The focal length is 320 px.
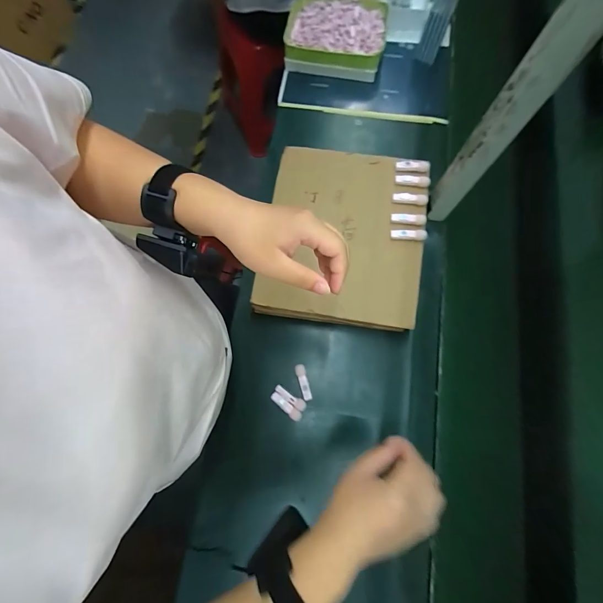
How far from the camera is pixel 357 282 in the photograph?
0.591 m

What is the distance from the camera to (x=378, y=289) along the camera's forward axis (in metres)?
0.586

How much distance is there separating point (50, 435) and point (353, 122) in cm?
80.9

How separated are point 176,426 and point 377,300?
0.398 m

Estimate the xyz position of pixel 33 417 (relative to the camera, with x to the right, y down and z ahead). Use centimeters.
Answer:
(-14.4, 6.2, 17.3)

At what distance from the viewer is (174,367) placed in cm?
27.4

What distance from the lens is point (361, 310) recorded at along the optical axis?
0.574m

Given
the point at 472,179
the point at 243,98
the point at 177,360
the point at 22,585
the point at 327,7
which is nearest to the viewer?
the point at 22,585

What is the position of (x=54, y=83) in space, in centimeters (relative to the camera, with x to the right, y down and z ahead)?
(-19.4, -17.1, 25.2)

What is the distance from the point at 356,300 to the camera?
1.913 ft

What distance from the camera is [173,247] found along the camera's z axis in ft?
1.039

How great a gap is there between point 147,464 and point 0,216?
0.195 m

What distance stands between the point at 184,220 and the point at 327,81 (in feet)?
2.293

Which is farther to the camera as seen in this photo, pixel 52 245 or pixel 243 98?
pixel 243 98

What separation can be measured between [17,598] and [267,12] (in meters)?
1.384

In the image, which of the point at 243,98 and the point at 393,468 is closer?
the point at 393,468

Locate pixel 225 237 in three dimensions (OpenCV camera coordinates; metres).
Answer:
(-0.070, -0.058, 0.294)

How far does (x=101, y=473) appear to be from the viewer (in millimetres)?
202

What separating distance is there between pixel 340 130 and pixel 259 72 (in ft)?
2.543

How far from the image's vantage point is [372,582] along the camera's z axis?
602 millimetres

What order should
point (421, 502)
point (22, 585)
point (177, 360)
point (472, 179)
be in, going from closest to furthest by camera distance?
point (22, 585)
point (177, 360)
point (421, 502)
point (472, 179)

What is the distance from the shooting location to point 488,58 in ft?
3.883

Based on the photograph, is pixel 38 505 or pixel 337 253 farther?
pixel 337 253
